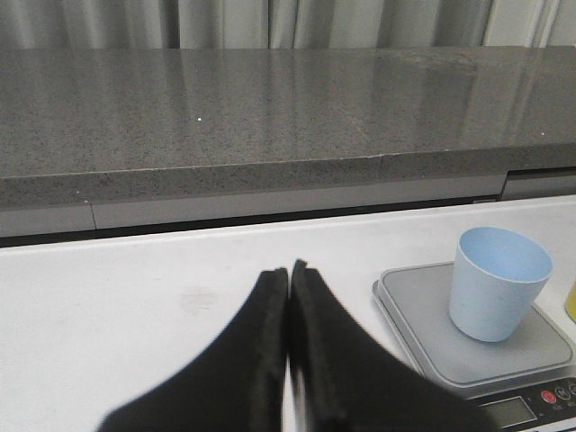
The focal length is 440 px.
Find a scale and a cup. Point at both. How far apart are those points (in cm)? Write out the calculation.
Scale: pixel (520, 377), depth ≈ 36.9 cm
Cup: pixel (490, 296), depth ≈ 36.0 cm
Difference across the image ≈ 7.5 cm
Depth difference = 36.9 - 36.0 = 0.9 cm
Total distance = sqrt(difference across the image^2 + depth difference^2) = sqrt(7.5^2 + 0.9^2) = 7.6 cm
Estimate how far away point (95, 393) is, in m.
0.382
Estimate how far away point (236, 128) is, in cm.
64.3
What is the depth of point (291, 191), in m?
0.595
